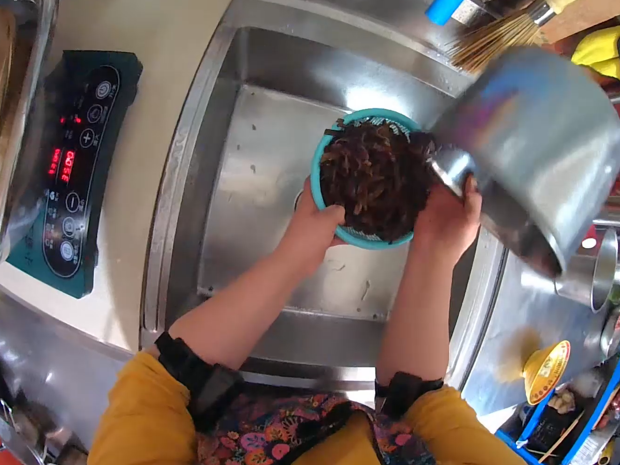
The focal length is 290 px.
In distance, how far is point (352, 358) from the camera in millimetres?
694

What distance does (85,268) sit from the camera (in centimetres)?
27.4

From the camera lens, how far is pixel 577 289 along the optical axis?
44.9cm

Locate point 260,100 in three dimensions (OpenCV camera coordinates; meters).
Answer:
(-0.116, -0.296, 0.597)

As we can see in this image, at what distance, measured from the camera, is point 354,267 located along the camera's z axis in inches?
35.18

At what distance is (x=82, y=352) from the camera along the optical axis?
522 millimetres

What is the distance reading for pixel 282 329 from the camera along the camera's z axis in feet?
2.057

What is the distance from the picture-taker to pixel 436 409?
25.8 centimetres

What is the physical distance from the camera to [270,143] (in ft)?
2.027

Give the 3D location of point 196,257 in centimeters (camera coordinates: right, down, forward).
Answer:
(-23.9, 5.5, 57.0)

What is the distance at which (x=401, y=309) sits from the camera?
13.14 inches

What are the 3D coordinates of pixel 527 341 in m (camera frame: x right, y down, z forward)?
(0.533, 0.284, 0.527)

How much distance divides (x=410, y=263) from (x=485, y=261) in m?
0.245
